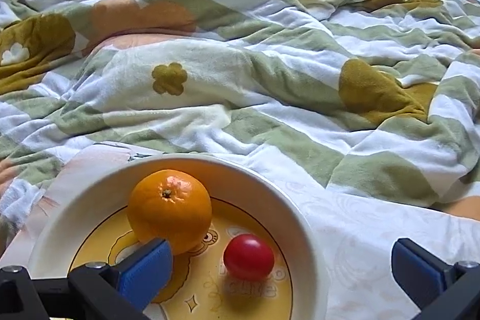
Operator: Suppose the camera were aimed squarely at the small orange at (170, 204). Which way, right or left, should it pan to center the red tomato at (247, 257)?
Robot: right
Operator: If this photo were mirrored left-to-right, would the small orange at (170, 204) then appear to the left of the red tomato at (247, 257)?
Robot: no
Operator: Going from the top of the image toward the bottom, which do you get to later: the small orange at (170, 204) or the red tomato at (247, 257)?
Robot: the red tomato
